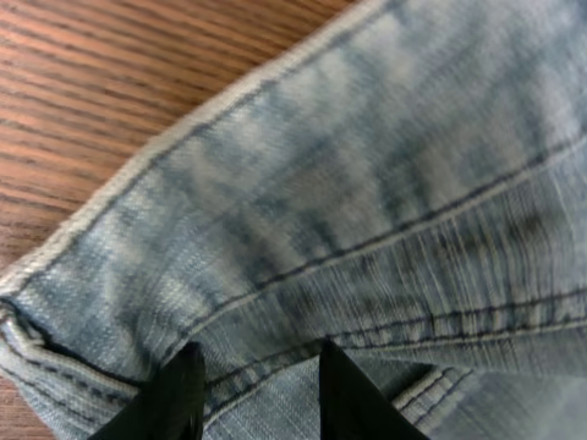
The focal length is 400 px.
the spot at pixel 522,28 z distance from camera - 9.8 cm
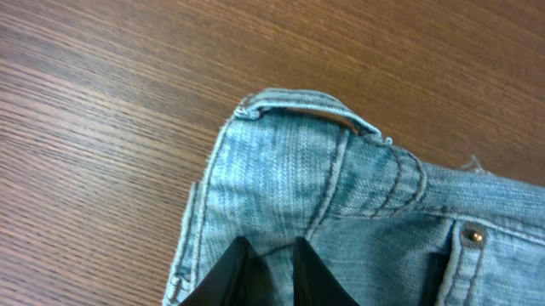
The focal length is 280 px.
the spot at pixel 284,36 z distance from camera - 15.1 cm
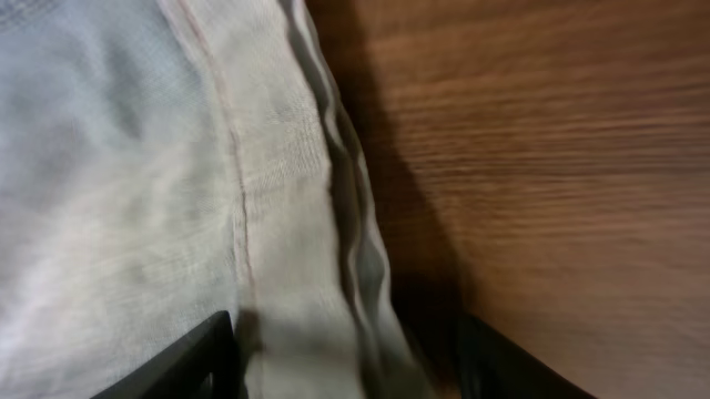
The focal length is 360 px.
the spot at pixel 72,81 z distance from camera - 13.3 cm
